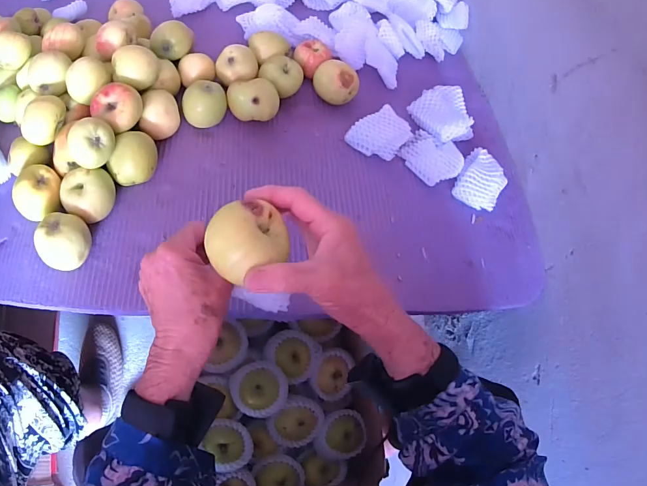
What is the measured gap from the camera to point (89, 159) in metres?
0.366

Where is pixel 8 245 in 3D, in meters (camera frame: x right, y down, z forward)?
(-0.382, 0.011, 0.381)

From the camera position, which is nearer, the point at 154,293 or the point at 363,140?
the point at 154,293

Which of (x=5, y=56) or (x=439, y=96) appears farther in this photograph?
(x=439, y=96)

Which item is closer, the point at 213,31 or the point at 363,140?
the point at 363,140

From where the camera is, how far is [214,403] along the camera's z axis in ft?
1.099

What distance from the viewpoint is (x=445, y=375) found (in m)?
0.304

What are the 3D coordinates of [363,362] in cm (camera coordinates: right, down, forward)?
(4.0, 11.0, 36.2)

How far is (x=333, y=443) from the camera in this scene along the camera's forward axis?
0.560 meters

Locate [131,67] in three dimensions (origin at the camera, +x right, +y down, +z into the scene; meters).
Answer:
(-0.223, -0.209, 0.405)

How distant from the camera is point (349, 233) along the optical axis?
30.5 cm

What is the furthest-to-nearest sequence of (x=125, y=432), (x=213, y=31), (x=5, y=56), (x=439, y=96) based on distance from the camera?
(x=213, y=31) → (x=439, y=96) → (x=5, y=56) → (x=125, y=432)

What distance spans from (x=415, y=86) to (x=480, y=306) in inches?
14.19

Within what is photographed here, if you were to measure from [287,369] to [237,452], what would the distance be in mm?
153

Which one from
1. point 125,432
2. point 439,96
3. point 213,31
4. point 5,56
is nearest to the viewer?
point 125,432

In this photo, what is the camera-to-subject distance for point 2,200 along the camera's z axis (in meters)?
0.403

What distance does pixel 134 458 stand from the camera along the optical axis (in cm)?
24.8

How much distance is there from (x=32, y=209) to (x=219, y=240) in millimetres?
270

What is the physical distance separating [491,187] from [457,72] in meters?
0.278

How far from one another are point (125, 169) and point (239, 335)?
0.294 m

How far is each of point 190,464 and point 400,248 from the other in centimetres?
33.1

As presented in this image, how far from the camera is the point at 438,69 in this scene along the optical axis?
66.1 cm

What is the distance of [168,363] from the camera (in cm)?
27.9
